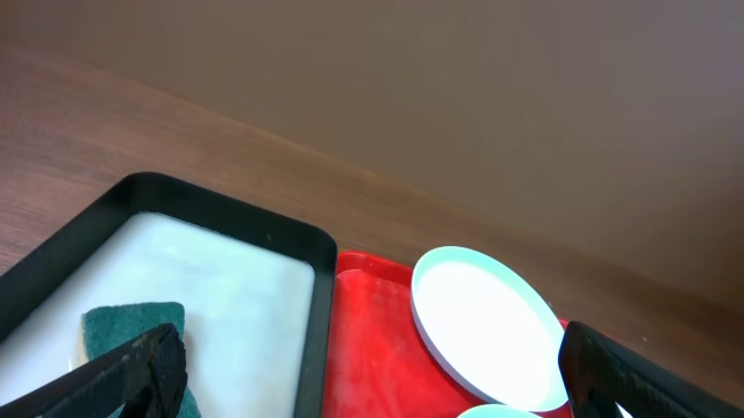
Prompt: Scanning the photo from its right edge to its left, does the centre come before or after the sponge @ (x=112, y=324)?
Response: before

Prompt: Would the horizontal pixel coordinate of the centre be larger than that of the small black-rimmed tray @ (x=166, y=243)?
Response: yes

